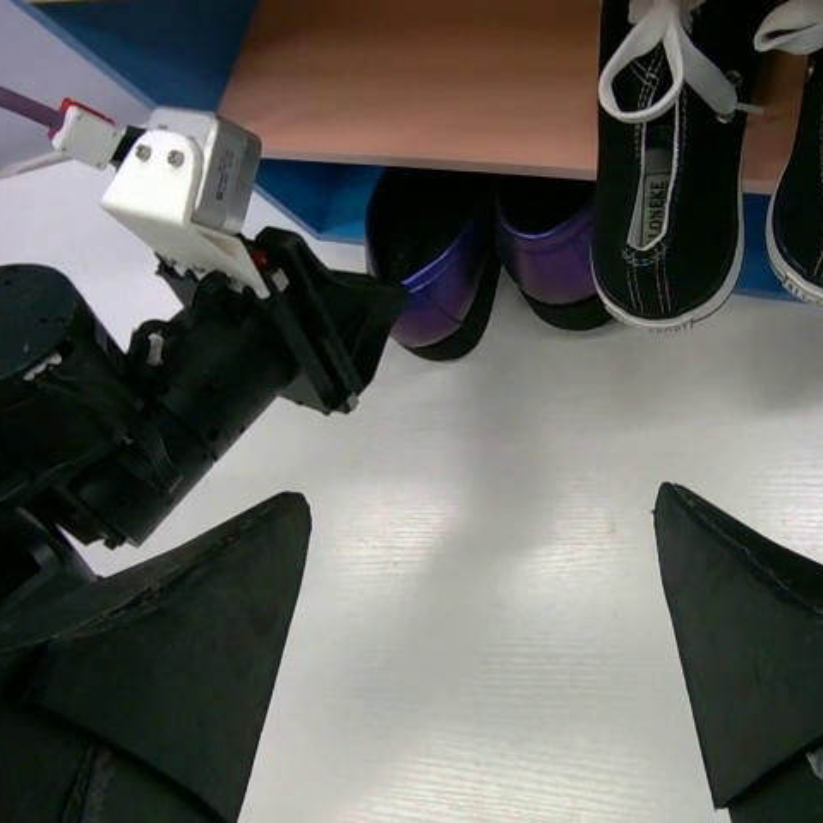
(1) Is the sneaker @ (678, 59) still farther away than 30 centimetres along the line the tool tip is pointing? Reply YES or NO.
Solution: NO
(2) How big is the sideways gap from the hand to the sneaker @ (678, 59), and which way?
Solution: 6.8 centimetres right
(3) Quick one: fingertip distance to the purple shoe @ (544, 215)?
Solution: 26.2 centimetres
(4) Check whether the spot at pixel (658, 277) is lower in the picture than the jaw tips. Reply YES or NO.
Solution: NO
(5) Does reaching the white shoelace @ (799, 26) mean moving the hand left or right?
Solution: Right
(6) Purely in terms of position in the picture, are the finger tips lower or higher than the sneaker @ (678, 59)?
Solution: Lower
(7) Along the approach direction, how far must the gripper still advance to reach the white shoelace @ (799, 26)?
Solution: 16.6 centimetres
